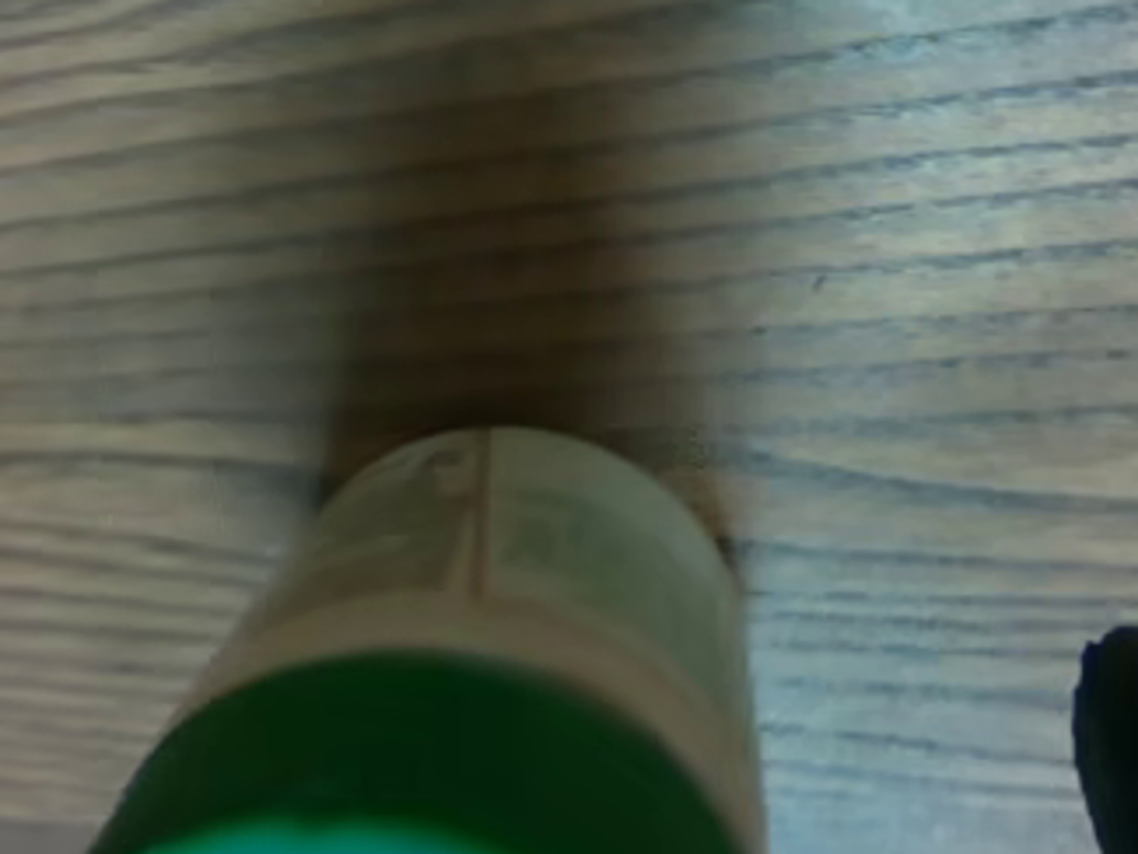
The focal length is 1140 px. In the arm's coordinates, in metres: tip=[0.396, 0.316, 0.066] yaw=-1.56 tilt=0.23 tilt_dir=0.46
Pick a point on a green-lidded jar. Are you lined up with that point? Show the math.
Green-lidded jar: at (463, 729)
Going straight down, the gripper lands at: (533, 681)
Error right in the image ~ -0.005 m
Error up in the image ~ -0.003 m
Image right, in the arm's axes = (cos(yaw), sin(yaw)) = (cos(-1.56), sin(-1.56)) = (0.011, -1.000)
Image up, in the arm's axes = (-sin(yaw), cos(yaw)) = (1.000, 0.011)
Move = error right * image right + error up * image up = -0.005 * (0.011, -1.000) + (-0.003) * (1.000, 0.011) = (-0.003, 0.005) m
Goal = tip + move = (0.396, 0.316) + (-0.003, 0.005) = (0.393, 0.321) m
Distance to move = sqrt((-0.003)**2 + 0.005**2) = 0.006 m
Lined up (within 0.02 m)? 0.006 < 0.02, so yes
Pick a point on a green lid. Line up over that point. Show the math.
Green lid: at (386, 775)
Going straight down, the gripper lands at: (533, 681)
Error right in the image ~ -0.010 m
Error up in the image ~ -0.003 m
Image right, in the arm's axes = (cos(yaw), sin(yaw)) = (cos(-1.56), sin(-1.56)) = (0.011, -1.000)
Image up, in the arm's axes = (-sin(yaw), cos(yaw)) = (1.000, 0.011)
Move = error right * image right + error up * image up = -0.010 * (0.011, -1.000) + (-0.003) * (1.000, 0.011) = (-0.003, 0.010) m
Goal = tip + move = (0.396, 0.316) + (-0.003, 0.010) = (0.393, 0.326) m
Distance to move = sqrt((-0.003)**2 + 0.010**2) = 0.010 m
Already lined up (within 0.02 m)? 0.010 < 0.02, so yes
